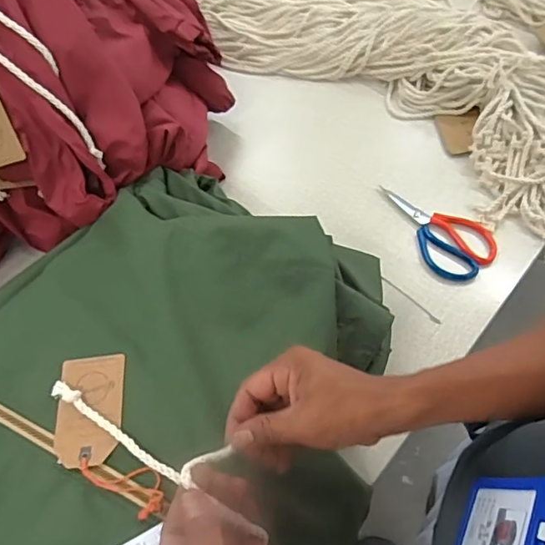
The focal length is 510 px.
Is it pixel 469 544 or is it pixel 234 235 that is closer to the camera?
pixel 469 544

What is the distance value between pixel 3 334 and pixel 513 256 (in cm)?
62.5

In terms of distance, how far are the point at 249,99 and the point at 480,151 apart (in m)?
0.395

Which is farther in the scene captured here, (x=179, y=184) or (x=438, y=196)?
(x=438, y=196)

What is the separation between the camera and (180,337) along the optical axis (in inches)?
20.11

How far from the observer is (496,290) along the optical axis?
2.187 ft

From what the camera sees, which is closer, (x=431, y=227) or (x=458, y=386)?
(x=458, y=386)

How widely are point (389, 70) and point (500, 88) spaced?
0.191 m

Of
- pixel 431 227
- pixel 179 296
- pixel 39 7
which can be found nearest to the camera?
pixel 179 296

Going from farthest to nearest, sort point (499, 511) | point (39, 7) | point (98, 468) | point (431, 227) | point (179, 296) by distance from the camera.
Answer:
point (431, 227), point (39, 7), point (179, 296), point (98, 468), point (499, 511)

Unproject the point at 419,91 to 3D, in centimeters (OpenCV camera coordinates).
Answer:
(25.2, -30.5, 84.9)

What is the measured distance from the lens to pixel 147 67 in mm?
674

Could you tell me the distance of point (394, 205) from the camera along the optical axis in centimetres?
75.7

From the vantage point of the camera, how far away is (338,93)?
35.48 inches

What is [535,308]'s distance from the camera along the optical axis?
57.84 inches

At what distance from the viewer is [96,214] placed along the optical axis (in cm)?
62.0

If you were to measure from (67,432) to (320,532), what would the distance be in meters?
0.256

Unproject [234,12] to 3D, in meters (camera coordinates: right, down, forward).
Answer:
(-0.063, -0.488, 0.978)

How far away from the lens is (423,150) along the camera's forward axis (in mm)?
809

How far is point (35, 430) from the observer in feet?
1.581

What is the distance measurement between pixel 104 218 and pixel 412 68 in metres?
0.565

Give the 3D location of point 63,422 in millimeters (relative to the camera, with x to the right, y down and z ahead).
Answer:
(-184, 135, 481)

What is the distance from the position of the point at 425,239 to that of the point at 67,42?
50.1 centimetres
